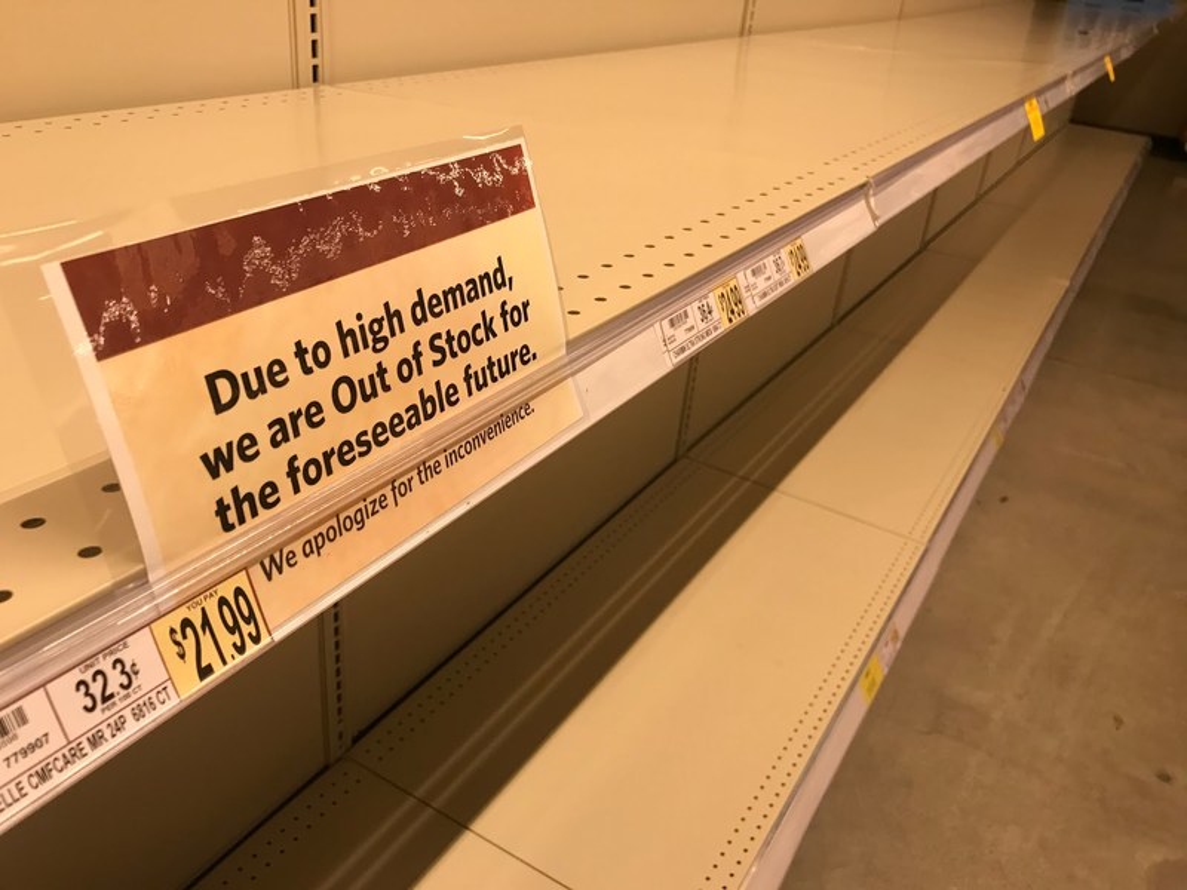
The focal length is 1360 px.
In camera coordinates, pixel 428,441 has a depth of 49.4 centimetres.
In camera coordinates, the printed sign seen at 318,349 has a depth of 44.0 centimetres.
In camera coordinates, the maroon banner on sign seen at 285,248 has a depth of 42.9 centimetres.
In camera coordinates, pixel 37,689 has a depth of 38.1 centimetres.
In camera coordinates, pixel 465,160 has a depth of 49.7 centimetres.
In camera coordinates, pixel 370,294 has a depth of 45.7 centimetres.
